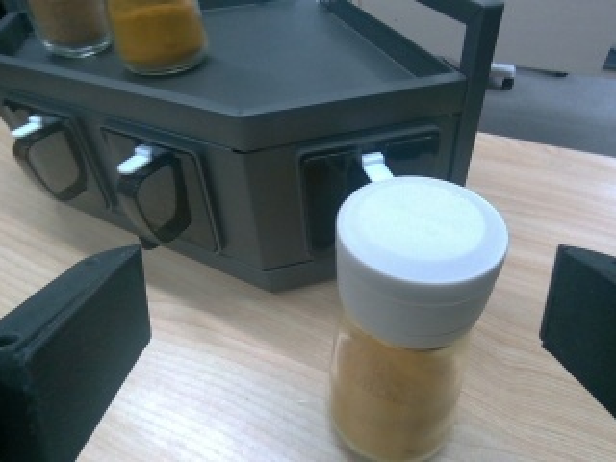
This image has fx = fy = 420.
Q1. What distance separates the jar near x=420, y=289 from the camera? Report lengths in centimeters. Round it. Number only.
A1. 13

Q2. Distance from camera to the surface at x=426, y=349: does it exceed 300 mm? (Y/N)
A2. N

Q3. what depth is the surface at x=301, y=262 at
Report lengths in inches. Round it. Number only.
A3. 11

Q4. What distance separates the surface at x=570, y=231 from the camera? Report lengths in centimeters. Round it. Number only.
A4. 35

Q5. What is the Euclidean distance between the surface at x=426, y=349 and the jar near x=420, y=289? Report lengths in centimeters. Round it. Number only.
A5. 4

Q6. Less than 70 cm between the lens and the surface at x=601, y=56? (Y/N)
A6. N

